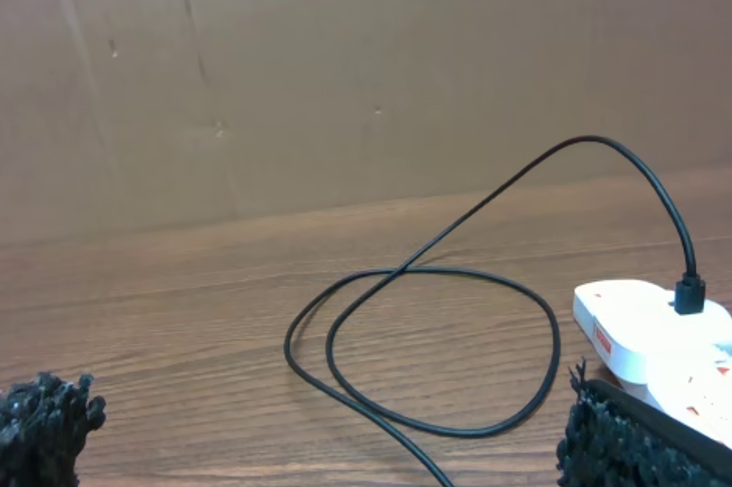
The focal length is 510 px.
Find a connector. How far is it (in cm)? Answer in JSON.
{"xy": [689, 291], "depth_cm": 28.3}
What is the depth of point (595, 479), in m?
0.09
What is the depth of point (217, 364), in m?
0.40
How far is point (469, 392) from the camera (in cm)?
33.5
